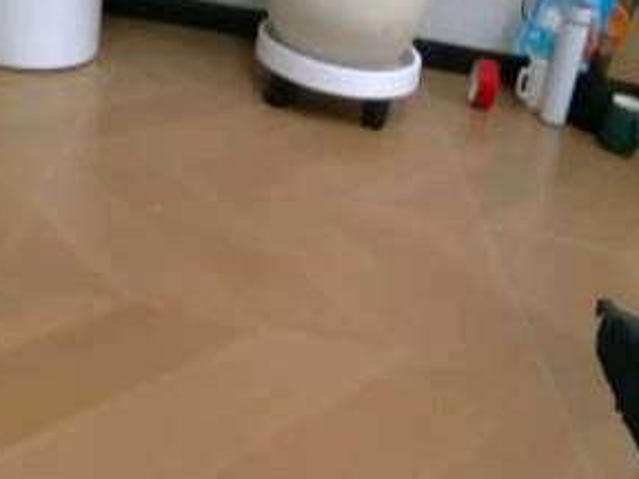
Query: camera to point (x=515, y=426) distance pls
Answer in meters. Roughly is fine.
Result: 1.0 meters
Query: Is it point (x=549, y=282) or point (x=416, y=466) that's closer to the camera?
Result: point (x=416, y=466)
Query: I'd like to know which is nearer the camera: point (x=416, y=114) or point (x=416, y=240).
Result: point (x=416, y=240)
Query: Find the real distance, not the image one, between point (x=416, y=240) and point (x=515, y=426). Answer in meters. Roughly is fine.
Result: 0.4 meters
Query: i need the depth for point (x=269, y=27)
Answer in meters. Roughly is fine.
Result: 1.8 meters
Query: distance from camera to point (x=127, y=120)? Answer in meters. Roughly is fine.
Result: 1.5 meters
